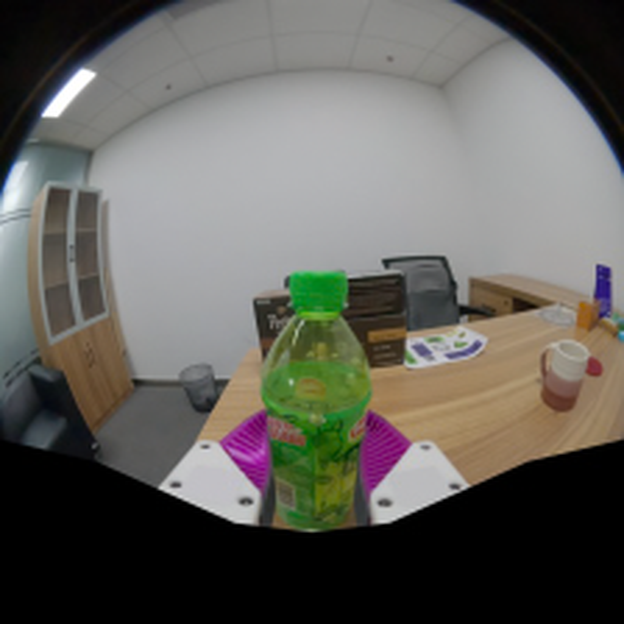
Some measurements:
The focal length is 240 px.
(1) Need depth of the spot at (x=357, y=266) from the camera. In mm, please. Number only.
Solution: 1592
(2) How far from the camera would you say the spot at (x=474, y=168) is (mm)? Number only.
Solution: 1371
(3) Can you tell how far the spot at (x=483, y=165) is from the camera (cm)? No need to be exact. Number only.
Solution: 126
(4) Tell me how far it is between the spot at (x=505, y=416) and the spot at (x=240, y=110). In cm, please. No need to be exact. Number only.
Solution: 217
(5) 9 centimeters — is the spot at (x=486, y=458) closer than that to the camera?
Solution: no
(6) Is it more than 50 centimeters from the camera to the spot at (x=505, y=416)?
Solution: no
